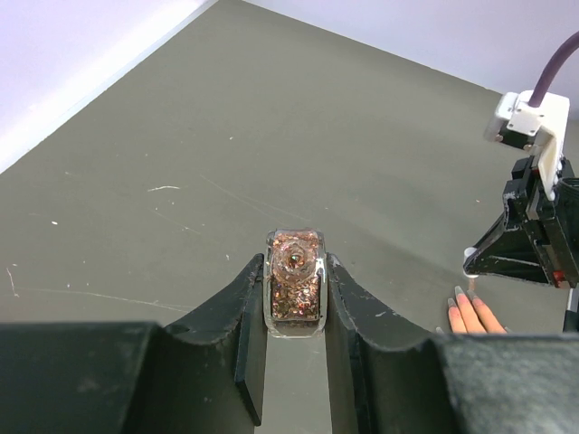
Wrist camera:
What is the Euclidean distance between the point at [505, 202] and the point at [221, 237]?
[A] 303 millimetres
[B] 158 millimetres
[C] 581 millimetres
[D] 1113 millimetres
[A]
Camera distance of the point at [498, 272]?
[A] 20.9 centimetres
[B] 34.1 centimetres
[B]
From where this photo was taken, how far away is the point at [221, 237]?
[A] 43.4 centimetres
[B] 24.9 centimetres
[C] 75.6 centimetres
[A]
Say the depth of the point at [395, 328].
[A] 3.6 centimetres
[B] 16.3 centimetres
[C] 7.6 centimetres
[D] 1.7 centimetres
[C]
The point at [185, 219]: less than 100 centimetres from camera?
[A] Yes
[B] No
[A]
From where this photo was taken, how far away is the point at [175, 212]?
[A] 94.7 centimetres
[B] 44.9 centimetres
[B]
